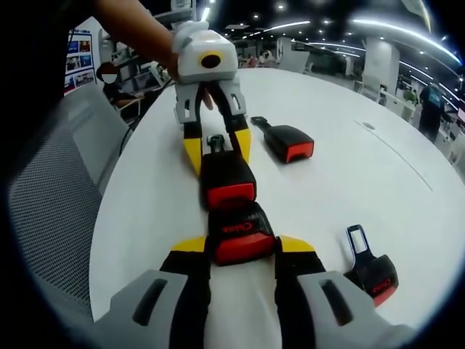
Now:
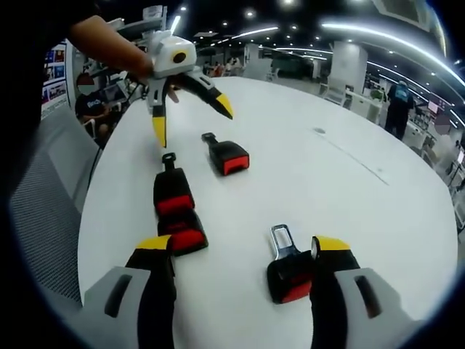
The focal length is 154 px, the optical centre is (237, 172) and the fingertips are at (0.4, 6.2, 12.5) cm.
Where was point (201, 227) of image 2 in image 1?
[270, 226]
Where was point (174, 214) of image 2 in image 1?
[232, 206]
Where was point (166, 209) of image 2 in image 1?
[220, 198]
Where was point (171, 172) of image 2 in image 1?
[224, 154]
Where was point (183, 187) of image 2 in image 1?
[244, 172]
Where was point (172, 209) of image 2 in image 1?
[229, 199]
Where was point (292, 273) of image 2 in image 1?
[374, 281]
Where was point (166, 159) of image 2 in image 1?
[212, 141]
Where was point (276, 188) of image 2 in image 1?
[342, 182]
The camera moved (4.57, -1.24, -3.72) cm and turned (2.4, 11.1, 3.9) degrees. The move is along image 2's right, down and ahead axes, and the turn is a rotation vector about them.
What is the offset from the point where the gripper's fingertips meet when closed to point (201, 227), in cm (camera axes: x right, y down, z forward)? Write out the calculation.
In image 1: (270, 226)
Lens distortion: too large to triangulate
Depth ≈ 15.6 cm
Right of the camera ≈ -3.9 cm
Down from the camera ≈ 6.0 cm
From the fingertips = (right, down, depth) − fingertips = (-3.9, 6.0, 15.6) − (0.4, 6.2, 12.5) = (-4.3, -0.2, 3.1) cm
Is that point where the fingertips would close? no
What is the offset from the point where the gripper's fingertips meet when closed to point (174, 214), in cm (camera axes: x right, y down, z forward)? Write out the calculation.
In image 1: (232, 206)
Lens distortion: too large to triangulate
Depth ≈ 16.3 cm
Right of the camera ≈ -7.3 cm
Down from the camera ≈ 4.9 cm
From the fingertips = (right, down, depth) − fingertips = (-7.3, 4.9, 16.3) − (0.4, 6.2, 12.5) = (-7.7, -1.3, 3.8) cm
Is that point where the fingertips would close? no
